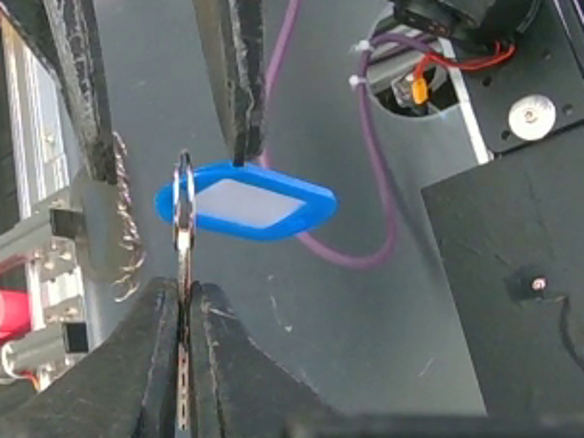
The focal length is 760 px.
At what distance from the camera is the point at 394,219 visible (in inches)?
22.21

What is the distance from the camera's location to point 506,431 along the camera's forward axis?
0.035 meters

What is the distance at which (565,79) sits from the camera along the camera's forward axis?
0.501 metres

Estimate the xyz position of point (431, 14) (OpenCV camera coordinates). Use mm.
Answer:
(77, -115, 434)

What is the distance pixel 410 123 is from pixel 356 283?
12.4 cm

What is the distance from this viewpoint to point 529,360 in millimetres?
494

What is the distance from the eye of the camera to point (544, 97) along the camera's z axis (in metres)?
0.507

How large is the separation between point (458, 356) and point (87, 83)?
17.35 inches

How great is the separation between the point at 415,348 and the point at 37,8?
432 mm

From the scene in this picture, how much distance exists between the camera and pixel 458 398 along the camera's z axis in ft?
1.708

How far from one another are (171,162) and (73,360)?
0.217 m

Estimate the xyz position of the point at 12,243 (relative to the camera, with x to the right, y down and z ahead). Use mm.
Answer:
(-300, 26, 785)

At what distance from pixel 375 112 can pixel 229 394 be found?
51.3 cm

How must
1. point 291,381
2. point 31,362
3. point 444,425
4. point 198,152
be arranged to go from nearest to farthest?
1. point 444,425
2. point 291,381
3. point 198,152
4. point 31,362

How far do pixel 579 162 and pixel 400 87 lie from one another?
135mm

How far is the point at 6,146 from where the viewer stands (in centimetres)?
227.8

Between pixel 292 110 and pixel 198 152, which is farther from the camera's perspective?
pixel 198 152

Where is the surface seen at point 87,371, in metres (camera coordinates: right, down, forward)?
(-0.025, 0.019, 0.092)

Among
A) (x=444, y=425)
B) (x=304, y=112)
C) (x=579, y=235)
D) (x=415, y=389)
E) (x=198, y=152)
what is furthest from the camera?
(x=198, y=152)

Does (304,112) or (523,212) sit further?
(304,112)

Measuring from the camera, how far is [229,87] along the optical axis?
5.18 inches

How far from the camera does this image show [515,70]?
0.520m
